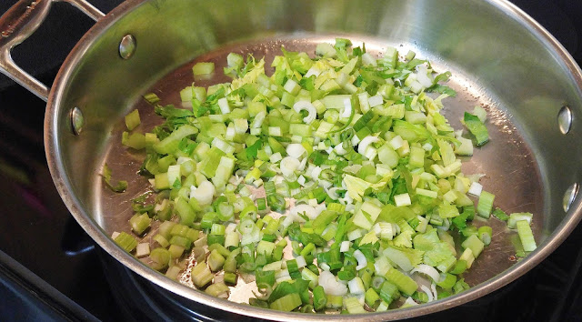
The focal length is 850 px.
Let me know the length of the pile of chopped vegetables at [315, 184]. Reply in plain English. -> Estimated 240 millimetres.
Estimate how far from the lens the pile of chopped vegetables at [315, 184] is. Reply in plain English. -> It's about 481 millimetres away.
